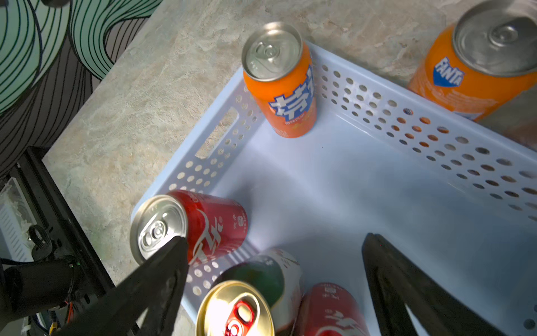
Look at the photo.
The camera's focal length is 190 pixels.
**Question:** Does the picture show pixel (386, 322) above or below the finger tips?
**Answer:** below

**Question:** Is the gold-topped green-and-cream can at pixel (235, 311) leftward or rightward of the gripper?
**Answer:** left

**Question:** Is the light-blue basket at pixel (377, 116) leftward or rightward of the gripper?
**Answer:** right

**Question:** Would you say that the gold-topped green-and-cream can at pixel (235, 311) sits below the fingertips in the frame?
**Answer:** yes

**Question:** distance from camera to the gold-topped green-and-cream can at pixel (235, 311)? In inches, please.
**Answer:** 4.6 inches

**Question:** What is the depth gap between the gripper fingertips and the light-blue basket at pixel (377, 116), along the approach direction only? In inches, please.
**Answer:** 5.5 inches

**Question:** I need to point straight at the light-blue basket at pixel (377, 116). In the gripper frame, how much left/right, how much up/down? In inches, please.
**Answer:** right 4.3 inches and up 1.7 inches

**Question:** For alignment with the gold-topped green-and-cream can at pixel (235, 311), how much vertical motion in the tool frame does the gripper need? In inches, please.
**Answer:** down 1.5 inches

